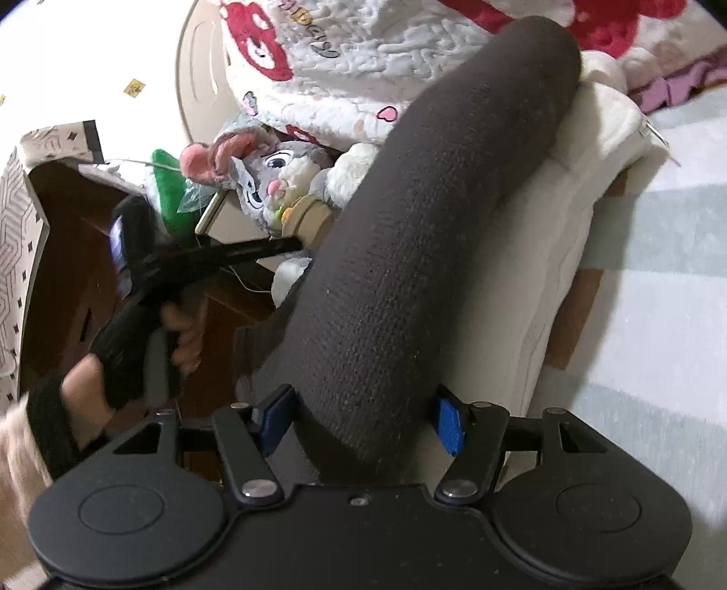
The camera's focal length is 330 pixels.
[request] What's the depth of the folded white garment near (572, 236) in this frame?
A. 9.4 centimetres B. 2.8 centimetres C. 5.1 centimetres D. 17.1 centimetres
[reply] D.
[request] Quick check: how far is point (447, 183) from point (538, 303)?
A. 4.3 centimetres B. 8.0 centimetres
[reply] B.
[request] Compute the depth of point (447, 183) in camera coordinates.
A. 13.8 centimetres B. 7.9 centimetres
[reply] A.
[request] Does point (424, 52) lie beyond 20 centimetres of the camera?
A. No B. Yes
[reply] B.
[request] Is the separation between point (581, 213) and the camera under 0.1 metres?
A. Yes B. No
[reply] B.
